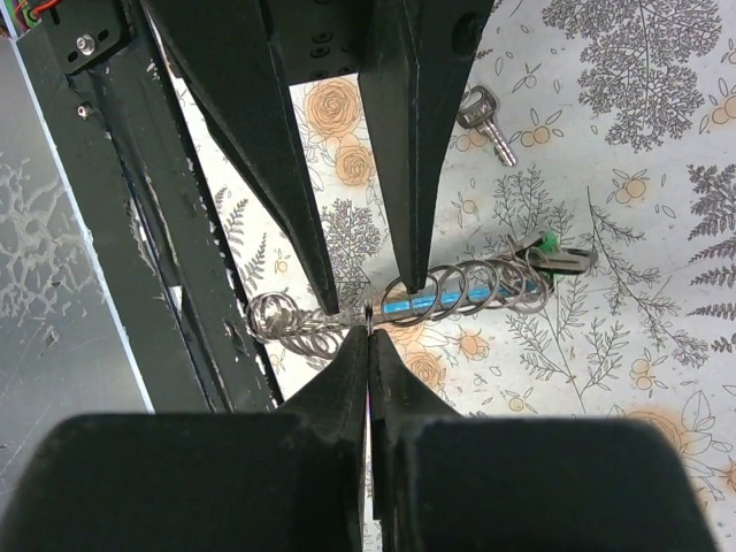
Measured from the camera, point (606, 129) is 0.252 m away.
Of point (380, 143) and point (495, 173), the camera is farther from point (495, 173).
From the viewpoint of this photo, point (352, 54) is 0.142 m away.
The picture puts point (625, 293) at a depth of 0.263 m.
Weighing point (454, 66) against point (314, 366) for camera distance, the nearer is point (454, 66).
The segment joining point (314, 366) and point (625, 293) has a length of 0.212 m.
